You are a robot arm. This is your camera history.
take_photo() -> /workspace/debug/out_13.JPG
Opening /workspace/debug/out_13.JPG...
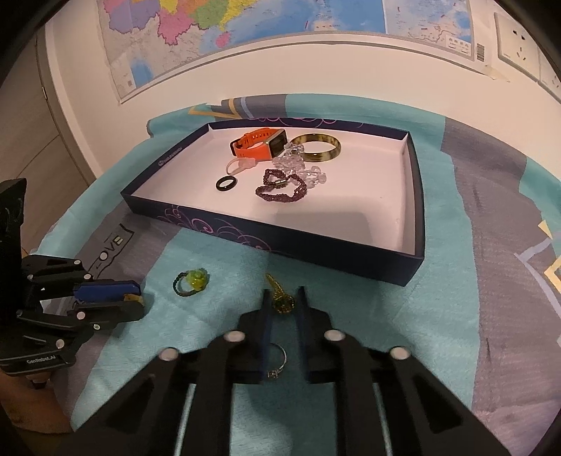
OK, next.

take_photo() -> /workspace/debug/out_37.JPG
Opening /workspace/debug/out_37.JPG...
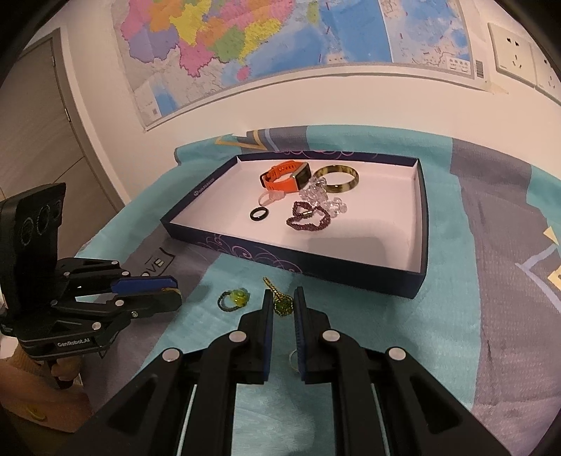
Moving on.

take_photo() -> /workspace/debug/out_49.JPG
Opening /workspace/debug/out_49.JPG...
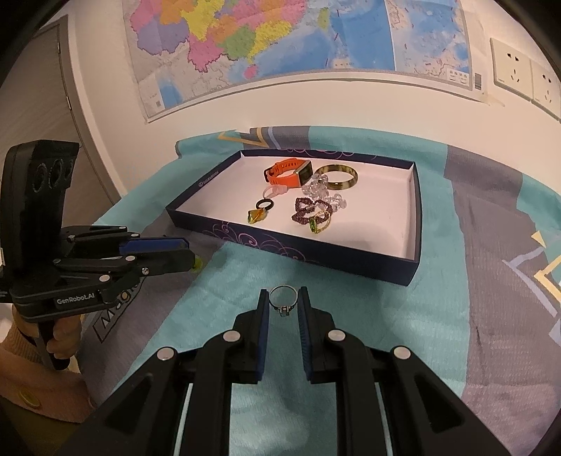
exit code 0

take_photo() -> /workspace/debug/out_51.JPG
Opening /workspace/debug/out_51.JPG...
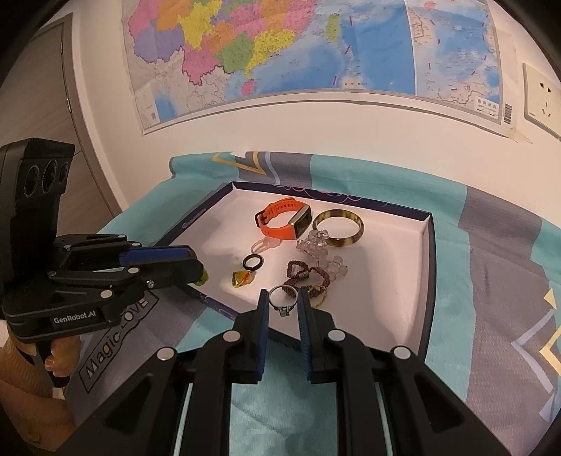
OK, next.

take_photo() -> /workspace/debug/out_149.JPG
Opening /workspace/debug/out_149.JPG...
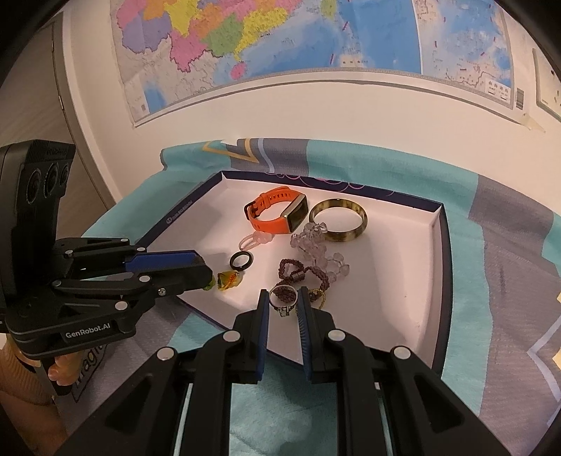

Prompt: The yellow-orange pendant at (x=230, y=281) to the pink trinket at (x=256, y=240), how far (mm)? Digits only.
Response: 54

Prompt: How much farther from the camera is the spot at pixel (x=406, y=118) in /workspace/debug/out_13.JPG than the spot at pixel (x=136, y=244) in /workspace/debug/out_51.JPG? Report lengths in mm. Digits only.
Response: 92

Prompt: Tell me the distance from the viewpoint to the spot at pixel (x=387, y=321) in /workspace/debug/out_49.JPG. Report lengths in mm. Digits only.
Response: 139

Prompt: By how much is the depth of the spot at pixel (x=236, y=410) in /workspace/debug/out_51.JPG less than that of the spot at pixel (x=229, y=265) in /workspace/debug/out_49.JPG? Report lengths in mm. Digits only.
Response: 88

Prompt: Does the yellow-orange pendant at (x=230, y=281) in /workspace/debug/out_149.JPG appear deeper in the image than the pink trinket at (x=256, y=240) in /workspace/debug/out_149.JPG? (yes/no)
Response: No

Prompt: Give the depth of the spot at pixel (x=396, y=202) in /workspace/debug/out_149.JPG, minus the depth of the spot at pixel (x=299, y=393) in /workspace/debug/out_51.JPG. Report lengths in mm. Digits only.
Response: 74

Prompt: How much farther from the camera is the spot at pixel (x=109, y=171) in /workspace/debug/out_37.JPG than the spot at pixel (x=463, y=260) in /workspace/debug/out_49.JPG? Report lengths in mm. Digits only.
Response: 851

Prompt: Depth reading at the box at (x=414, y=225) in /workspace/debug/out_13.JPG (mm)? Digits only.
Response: 131

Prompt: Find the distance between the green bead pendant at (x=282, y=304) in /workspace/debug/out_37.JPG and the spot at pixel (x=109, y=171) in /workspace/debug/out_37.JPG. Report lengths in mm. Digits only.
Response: 1510

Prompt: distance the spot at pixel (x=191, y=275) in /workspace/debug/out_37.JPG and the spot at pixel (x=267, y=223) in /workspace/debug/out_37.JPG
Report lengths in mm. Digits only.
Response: 102

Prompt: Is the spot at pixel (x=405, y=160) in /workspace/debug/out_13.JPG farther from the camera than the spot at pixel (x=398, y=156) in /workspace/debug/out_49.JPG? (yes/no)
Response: No

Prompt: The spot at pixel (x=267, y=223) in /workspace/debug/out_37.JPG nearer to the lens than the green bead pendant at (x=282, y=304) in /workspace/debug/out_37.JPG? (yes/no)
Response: No

